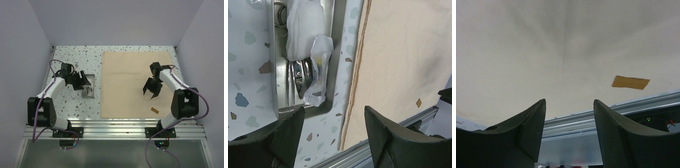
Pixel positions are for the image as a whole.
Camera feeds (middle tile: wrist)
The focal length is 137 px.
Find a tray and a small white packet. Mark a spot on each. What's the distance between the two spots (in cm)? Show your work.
Tray: pixel (339, 52), depth ≈ 19.7 cm
Small white packet: pixel (317, 70), depth ≈ 19.3 cm
Difference in the image plane ≈ 4.0 cm
Depth difference = 19.7 - 19.3 = 0.4 cm
Straight-line distance = sqrt(difference in the image plane^2 + depth difference^2) = sqrt(4.0^2 + 0.4^2) = 4.0 cm
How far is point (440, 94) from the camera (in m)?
0.396
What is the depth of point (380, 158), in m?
0.093
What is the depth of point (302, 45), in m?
0.161
